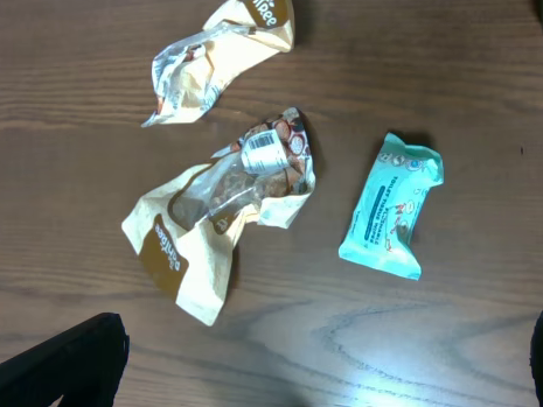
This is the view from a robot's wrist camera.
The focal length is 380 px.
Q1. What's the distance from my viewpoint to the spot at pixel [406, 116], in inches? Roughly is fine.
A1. Approx. 14in.

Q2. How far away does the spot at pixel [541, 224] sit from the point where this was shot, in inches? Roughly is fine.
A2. Approx. 13in.

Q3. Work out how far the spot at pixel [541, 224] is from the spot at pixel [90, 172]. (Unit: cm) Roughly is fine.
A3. Approx. 47cm.

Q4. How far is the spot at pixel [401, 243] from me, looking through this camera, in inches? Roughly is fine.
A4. Approx. 12in.

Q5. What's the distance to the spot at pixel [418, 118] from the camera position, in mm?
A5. Approx. 356mm.

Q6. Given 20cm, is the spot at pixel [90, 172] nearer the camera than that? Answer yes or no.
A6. No.

